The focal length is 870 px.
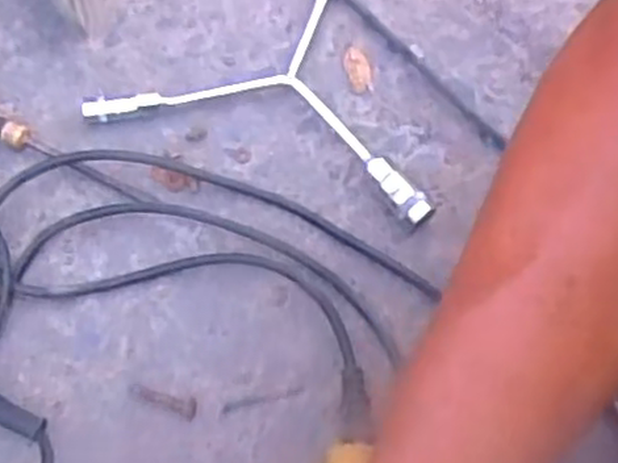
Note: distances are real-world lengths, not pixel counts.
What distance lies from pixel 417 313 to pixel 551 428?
0.805ft

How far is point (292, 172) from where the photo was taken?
0.560m

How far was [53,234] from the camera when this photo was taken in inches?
20.67

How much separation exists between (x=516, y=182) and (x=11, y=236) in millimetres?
348

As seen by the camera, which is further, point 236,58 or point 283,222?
point 236,58

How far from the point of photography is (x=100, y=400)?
0.493 m

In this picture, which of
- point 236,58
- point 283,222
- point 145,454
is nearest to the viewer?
point 145,454

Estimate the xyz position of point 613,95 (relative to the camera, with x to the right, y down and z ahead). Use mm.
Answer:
(100, -45, 284)

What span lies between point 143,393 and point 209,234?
10.2cm

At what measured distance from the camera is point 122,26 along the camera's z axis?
0.601 meters

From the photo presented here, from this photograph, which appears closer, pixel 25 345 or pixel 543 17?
pixel 25 345

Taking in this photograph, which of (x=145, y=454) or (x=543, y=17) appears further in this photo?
(x=543, y=17)

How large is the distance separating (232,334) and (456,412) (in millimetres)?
260

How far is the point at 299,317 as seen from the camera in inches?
20.43

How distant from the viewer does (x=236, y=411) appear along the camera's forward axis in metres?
0.499

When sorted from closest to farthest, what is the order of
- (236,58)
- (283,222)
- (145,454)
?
(145,454) → (283,222) → (236,58)

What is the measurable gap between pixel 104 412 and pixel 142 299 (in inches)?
2.67

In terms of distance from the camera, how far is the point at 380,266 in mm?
536

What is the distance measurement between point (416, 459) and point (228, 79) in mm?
372

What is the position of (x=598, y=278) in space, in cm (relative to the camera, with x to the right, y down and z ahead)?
(9.3, 1.5, 28.2)

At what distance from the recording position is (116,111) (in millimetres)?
563

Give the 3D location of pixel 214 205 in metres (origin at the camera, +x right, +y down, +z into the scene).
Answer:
(-0.059, -0.016, 0.543)

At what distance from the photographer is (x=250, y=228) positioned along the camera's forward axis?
538mm
